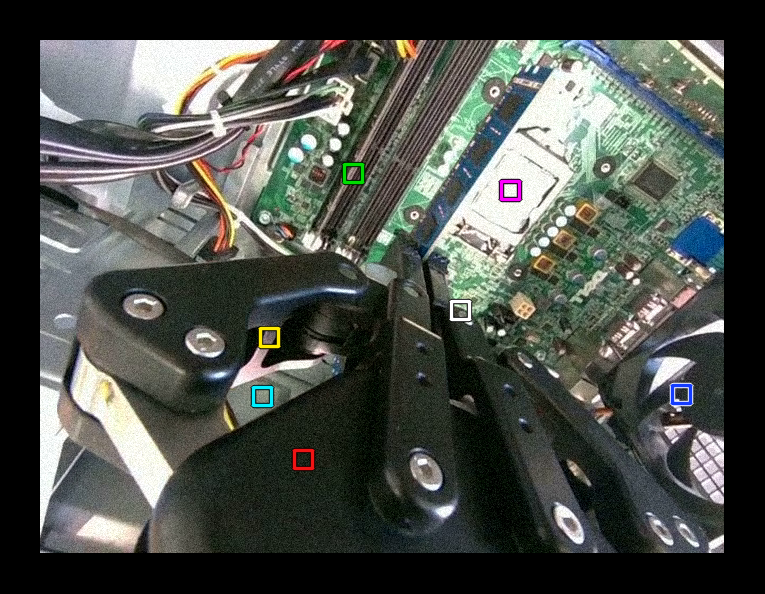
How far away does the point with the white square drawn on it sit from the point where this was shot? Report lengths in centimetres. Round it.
13
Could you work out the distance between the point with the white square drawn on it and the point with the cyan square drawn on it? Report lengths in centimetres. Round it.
20
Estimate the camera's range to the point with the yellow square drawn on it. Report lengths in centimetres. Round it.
10
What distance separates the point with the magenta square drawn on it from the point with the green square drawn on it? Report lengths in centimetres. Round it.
8
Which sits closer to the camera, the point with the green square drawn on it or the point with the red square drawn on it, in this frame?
point with the red square drawn on it
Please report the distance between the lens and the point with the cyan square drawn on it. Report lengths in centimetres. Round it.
29
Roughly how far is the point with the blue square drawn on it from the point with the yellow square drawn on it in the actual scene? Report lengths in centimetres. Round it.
20
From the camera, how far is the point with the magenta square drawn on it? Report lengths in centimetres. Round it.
23
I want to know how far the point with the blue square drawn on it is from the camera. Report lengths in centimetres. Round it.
20
